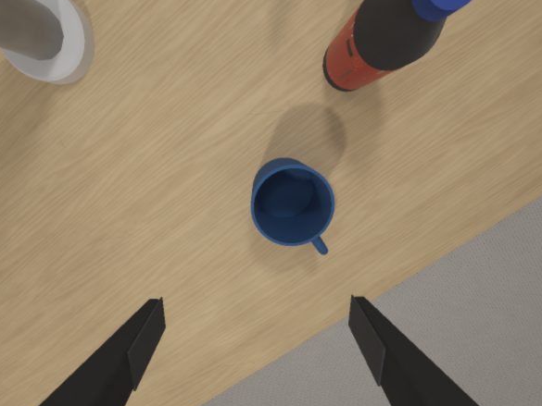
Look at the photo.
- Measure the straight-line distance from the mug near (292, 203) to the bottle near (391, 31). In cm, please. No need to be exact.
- 20 centimeters.
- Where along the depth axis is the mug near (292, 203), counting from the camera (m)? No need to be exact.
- 0.33 meters.
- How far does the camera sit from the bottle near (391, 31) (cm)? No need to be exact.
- 17 centimeters.
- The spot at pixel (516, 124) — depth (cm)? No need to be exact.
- 32 centimeters.
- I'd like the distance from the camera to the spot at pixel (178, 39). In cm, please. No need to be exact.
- 28 centimeters.
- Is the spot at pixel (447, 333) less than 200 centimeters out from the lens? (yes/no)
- Yes.
